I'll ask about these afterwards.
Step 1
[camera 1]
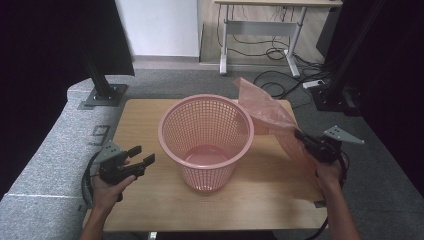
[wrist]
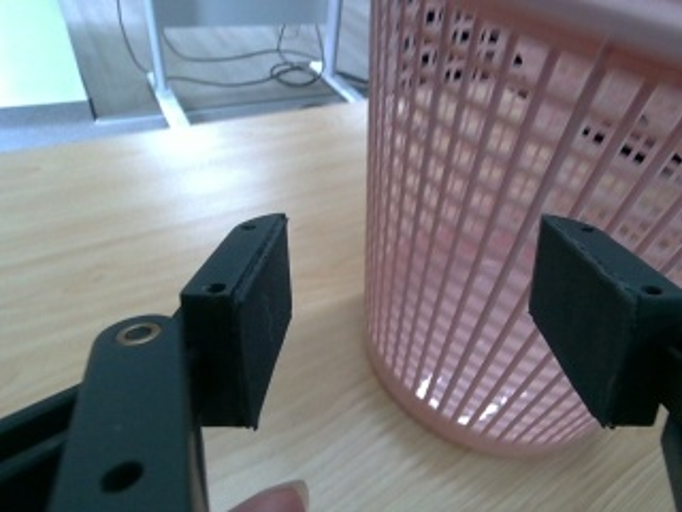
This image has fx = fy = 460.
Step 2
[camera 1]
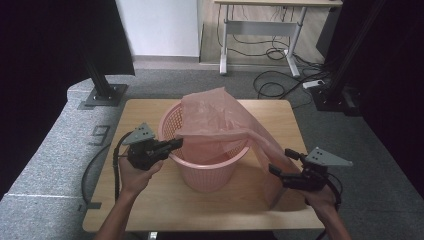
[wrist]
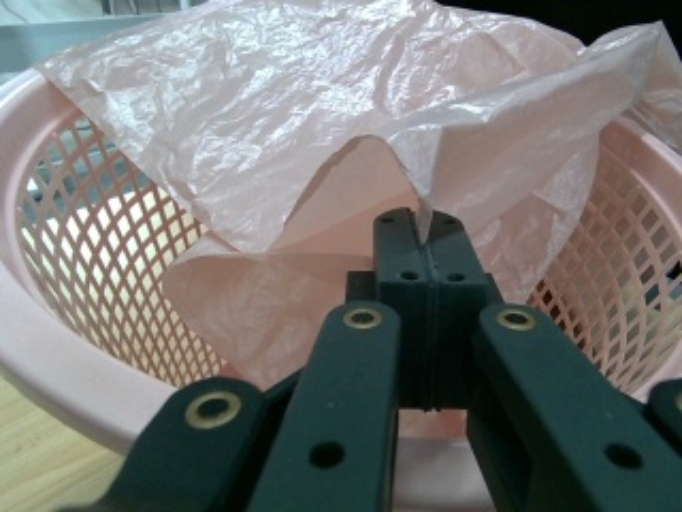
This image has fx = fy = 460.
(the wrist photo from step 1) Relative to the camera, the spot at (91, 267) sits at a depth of 14.4 in.
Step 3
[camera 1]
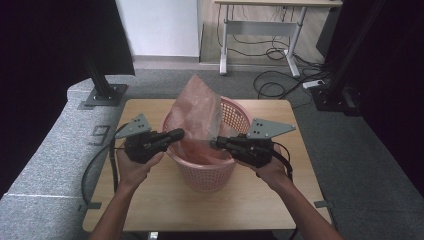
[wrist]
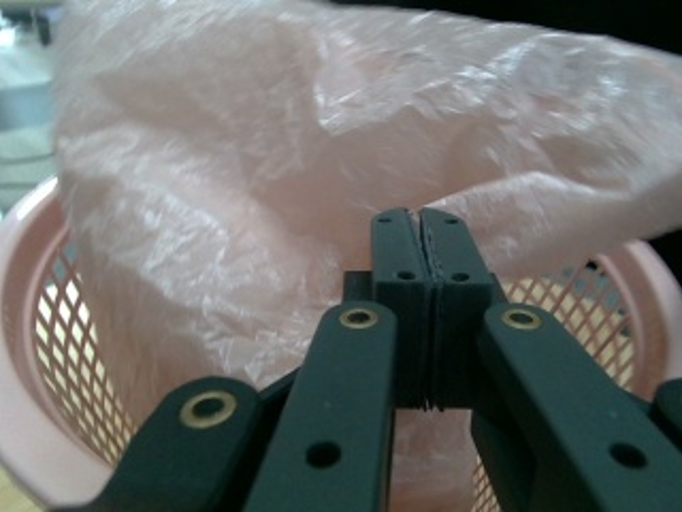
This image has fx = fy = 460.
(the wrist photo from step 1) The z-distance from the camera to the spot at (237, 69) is 85.0 in.
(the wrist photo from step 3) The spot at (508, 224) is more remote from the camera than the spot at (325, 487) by 3.7 in.
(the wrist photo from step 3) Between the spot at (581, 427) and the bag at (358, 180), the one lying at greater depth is the bag at (358, 180).
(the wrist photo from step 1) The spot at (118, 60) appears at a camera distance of 80.7 in.
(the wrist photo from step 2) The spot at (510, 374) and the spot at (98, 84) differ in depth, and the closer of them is the spot at (510, 374).
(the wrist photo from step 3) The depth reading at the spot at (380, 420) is 2.1 in.
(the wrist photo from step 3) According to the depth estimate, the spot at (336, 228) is 5.9 in from the camera.
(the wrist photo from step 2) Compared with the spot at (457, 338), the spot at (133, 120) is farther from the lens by 3.9 in.
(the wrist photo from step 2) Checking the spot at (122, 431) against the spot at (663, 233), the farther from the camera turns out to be the spot at (663, 233).
